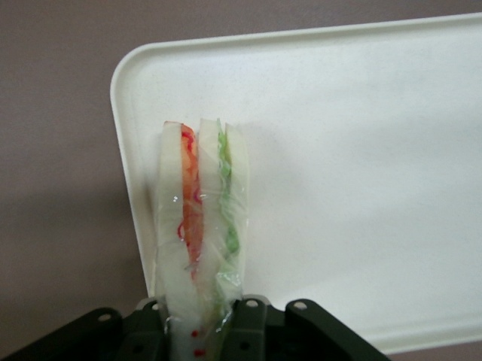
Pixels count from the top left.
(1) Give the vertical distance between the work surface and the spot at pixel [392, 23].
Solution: 0.0 cm.
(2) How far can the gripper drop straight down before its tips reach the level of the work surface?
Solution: 7.0 cm.
